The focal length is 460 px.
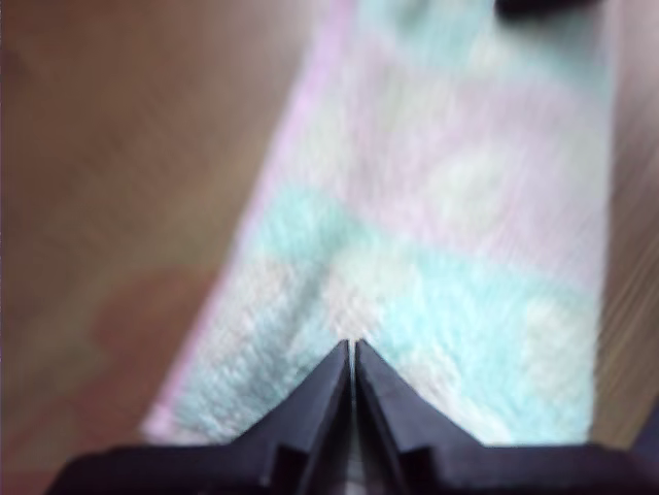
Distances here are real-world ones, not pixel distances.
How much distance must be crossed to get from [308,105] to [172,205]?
69 millimetres

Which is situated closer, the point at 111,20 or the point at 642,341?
the point at 642,341

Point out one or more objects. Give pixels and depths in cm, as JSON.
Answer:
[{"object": "towel", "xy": [443, 206], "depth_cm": 17.8}, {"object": "brown table", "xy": [135, 155], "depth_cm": 18.1}]

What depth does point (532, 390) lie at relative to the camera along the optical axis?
152 millimetres

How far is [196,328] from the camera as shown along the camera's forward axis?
0.515 feet

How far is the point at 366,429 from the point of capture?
107 millimetres

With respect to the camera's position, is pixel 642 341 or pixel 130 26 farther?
pixel 130 26

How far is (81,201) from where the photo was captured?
0.564 feet

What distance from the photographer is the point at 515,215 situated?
17.9 cm

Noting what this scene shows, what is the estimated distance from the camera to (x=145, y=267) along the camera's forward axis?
0.164 metres

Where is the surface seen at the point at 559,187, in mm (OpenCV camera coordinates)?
(88, -26, 185)

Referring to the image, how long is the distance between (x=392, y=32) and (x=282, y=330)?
14.3 cm

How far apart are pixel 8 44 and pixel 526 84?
0.223 meters

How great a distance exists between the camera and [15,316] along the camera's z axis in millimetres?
155

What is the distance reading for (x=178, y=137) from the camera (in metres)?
0.186

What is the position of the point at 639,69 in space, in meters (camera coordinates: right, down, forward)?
(0.140, -0.085, 0.215)

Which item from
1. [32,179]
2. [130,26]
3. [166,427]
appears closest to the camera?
[166,427]

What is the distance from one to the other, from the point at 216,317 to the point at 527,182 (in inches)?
5.09
